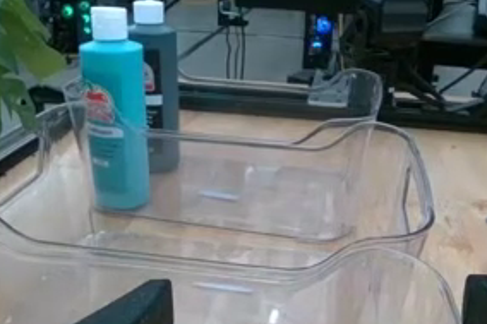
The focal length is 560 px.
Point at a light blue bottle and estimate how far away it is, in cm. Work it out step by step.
Location: (112, 55)
Opposite edges: (106, 8), (126, 209)
Size in pixels = sqrt((126 - 106)^2 + (209 - 8)^2) = 202 px
Real size: about 16.5 cm
Depth = focal length * real size / size in pixels = 560 * 16.5 / 202 = 45.7 cm
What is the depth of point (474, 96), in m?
0.810
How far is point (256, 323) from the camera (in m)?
0.288
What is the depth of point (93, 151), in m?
0.449
